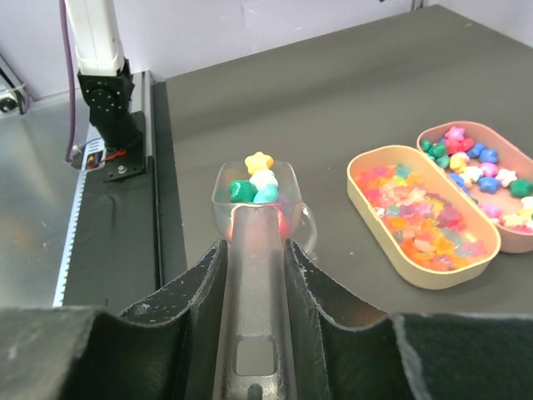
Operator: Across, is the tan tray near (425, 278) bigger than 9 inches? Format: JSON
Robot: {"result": false}
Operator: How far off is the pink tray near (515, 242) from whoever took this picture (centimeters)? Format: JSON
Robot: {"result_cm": 33.1}
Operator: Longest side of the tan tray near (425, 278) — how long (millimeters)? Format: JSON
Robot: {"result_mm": 194}
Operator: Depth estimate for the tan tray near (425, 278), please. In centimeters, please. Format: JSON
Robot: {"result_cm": 31.8}
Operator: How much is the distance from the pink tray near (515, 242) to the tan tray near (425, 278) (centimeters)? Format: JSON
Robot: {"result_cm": 10.6}
